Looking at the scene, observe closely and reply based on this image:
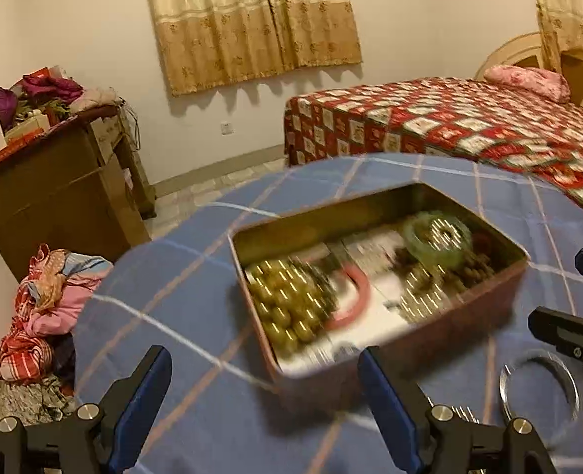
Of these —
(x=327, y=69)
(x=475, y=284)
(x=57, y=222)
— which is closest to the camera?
(x=475, y=284)

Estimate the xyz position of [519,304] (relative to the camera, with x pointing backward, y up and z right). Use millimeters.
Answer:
(-198, -49, 190)

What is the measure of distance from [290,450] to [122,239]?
1.142 metres

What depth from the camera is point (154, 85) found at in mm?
1819

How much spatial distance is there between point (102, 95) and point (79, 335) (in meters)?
1.459

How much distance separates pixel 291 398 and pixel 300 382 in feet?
0.054

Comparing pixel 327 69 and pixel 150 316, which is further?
pixel 327 69

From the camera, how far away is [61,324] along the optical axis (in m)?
0.757

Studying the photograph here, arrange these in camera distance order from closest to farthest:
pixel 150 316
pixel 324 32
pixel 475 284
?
pixel 475 284
pixel 150 316
pixel 324 32

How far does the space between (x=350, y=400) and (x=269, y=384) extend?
0.054m

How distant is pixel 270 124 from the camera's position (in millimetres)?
2308

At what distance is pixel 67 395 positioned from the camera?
0.705 metres

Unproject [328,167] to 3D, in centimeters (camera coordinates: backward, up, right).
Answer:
(-44.8, 10.4, 5.6)

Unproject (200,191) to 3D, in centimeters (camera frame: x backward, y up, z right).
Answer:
(-212.4, 33.2, -64.5)

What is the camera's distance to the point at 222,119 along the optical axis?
2.148 metres

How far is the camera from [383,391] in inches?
3.38

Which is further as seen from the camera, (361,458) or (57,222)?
(57,222)

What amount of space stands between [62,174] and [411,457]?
3.917 feet

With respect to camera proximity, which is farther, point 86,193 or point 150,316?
point 86,193

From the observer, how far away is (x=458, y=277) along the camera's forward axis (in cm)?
21.4

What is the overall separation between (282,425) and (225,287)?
0.138 metres

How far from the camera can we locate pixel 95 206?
37.88 inches

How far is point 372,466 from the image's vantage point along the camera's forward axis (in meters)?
0.125
